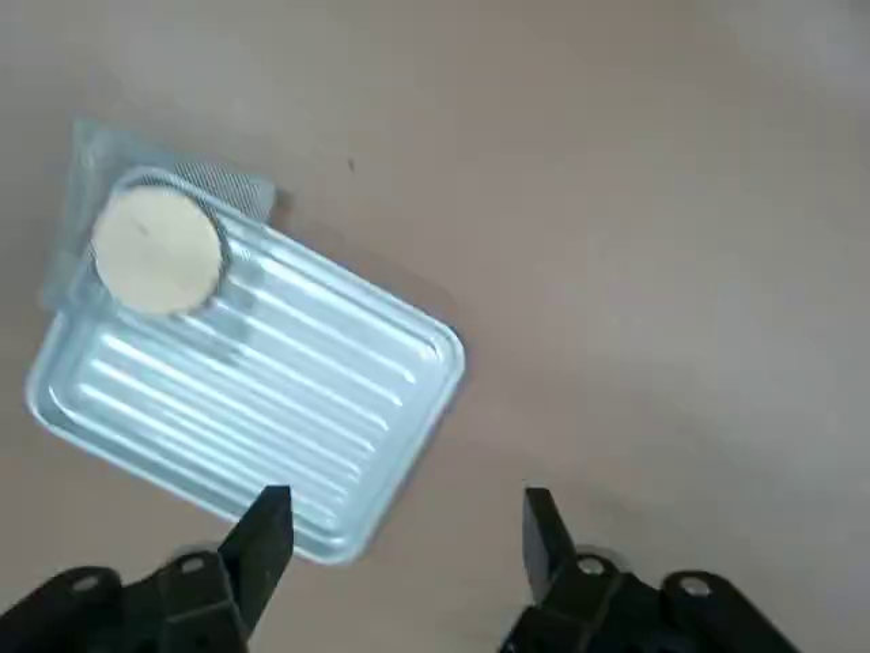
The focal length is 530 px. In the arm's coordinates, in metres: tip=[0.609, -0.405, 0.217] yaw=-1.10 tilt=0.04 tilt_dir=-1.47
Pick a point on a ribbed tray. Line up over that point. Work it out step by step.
Ribbed tray: pixel (260, 381)
Going straight down, the gripper lands at: (418, 362)
Error right in the image ≈ -0.112 m
Error up in the image ≈ -0.014 m
Image right, in the arm's axes = (cos(yaw), sin(yaw)) = (cos(-1.10), sin(-1.10)) = (0.454, -0.891)
Image up, in the arm's axes = (-sin(yaw), cos(yaw)) = (0.891, 0.454)
Move = error right · image right + error up · image up = -0.112 · (0.454, -0.891) + (-0.014) · (0.891, 0.454) = (-0.063, 0.093) m
Goal = tip + move = (0.609, -0.405) + (-0.063, 0.093) = (0.546, -0.312) m
Distance to move = √((-0.063)² + 0.093²) = 0.112 m
Lined up before moving (within 0.02 m)? 0.112 ≥ 0.02, so no
